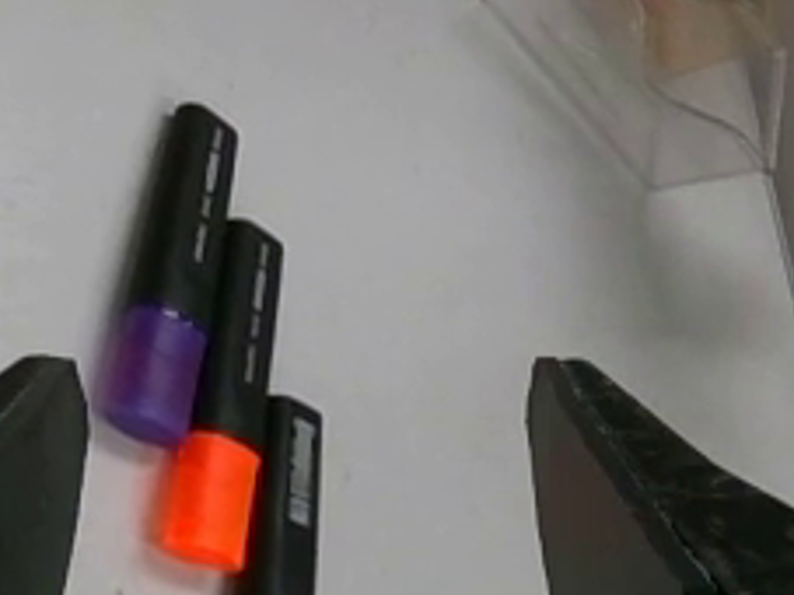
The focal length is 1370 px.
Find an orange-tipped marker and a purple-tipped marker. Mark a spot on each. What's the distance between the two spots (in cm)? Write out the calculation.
Orange-tipped marker: pixel (218, 460), depth: about 38.0 cm
Purple-tipped marker: pixel (155, 355), depth: about 37.1 cm
Difference across the image: about 3.4 cm
Depth difference = 38.0 - 37.1 = 0.9 cm
Straight-line distance = sqrt(difference across the image^2 + depth difference^2) = sqrt(3.4^2 + 0.9^2) = 3.5 cm
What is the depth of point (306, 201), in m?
0.463
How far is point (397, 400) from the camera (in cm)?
47.5
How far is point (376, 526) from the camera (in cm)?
44.9
